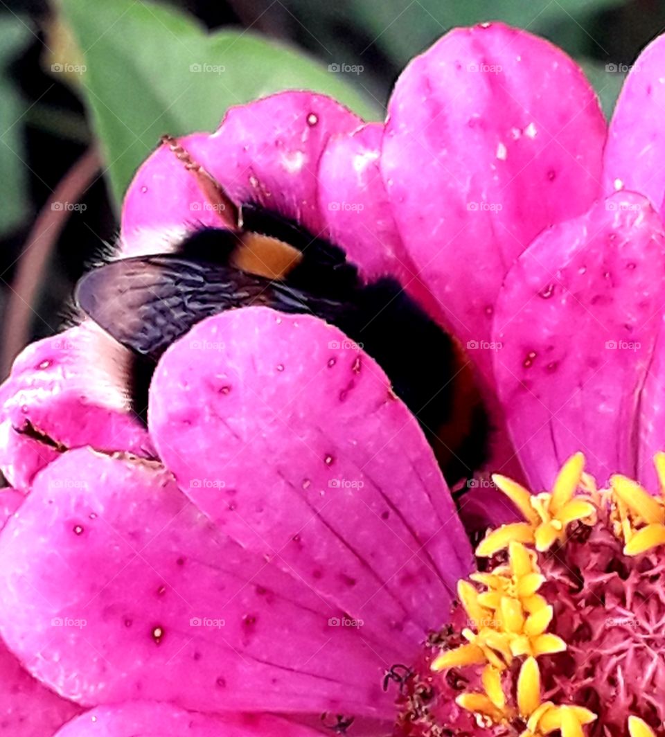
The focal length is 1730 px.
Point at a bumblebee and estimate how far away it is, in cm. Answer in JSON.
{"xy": [290, 289], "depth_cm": 8.0}
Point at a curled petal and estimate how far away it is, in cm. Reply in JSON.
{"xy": [241, 167], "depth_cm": 8.8}
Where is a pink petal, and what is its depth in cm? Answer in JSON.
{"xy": [488, 162], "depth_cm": 8.3}
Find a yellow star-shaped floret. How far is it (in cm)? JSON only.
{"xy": [542, 510], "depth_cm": 8.3}
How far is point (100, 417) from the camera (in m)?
0.085
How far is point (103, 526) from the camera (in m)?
0.077
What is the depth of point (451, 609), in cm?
8.9
